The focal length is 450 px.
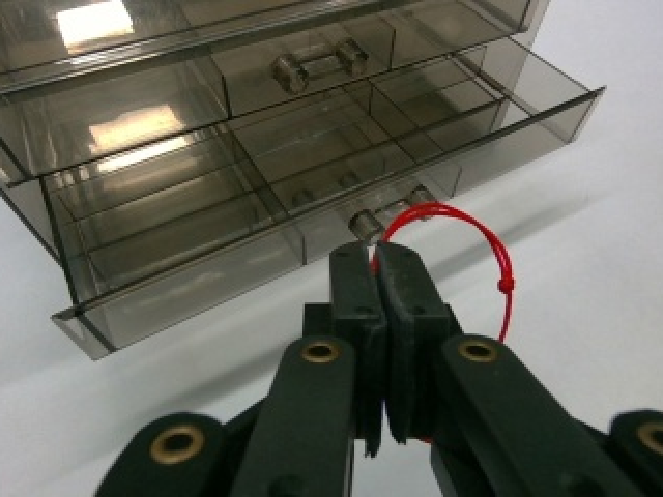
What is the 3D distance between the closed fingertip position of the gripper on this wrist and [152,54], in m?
0.10

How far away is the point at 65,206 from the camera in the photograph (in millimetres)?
173

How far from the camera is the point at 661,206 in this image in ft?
0.83

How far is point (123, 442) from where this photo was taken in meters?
0.17

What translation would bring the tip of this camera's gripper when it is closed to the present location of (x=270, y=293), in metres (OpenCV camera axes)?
(-0.039, 0.014, 0.098)

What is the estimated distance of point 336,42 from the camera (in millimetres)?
168

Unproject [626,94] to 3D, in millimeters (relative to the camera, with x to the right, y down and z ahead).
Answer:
(210, -110, 315)

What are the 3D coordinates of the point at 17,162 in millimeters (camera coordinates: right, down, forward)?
(-101, -28, 144)

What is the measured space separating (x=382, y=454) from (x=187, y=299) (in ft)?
0.31

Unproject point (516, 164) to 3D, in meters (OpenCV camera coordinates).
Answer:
(0.086, -0.039, 0.206)

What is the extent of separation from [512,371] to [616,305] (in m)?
0.18

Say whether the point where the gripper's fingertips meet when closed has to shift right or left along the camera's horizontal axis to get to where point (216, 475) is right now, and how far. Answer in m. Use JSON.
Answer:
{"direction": "left", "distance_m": 0.025}

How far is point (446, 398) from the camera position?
0.226 feet

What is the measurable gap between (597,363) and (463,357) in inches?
6.41

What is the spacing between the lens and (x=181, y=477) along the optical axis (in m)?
0.05

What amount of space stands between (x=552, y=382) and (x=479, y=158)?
0.10m

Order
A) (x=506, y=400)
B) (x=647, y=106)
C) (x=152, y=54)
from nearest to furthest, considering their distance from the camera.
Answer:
(x=506, y=400), (x=152, y=54), (x=647, y=106)

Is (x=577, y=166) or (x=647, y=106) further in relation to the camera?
(x=647, y=106)

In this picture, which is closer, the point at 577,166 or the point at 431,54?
the point at 431,54

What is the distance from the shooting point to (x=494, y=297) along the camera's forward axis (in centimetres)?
21.3

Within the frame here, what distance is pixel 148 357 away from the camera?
19.0 cm

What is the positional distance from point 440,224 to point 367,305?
16.7 cm

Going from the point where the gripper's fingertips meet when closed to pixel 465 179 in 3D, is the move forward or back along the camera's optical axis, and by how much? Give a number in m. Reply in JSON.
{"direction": "forward", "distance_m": 0.076}

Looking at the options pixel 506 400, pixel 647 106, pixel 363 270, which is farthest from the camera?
pixel 647 106

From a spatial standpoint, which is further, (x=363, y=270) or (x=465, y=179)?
(x=465, y=179)

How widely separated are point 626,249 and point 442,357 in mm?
214

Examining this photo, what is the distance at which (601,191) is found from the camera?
0.26 m
